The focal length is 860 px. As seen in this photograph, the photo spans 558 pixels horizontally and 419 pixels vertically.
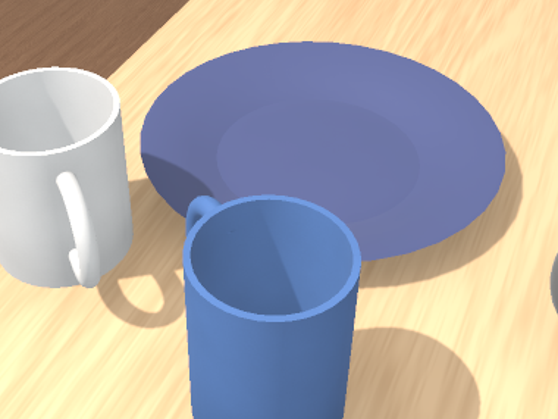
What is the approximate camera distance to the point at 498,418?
39.9 cm

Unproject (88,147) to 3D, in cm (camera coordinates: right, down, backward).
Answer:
(-8.9, -2.9, -39.7)

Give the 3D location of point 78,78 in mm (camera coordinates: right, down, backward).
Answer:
(-105, -69, -441)

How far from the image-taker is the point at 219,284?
38.1 cm

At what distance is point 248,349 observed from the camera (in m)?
0.322

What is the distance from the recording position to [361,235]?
0.466 meters

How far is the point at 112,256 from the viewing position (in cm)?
45.1

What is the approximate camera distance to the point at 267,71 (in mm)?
579

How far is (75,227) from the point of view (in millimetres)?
382

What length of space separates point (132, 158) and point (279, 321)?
0.800 feet

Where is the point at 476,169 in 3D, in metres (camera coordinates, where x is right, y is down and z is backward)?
(0.111, -0.023, -0.501)

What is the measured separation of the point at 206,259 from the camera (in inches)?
14.25

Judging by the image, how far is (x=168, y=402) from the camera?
396 millimetres
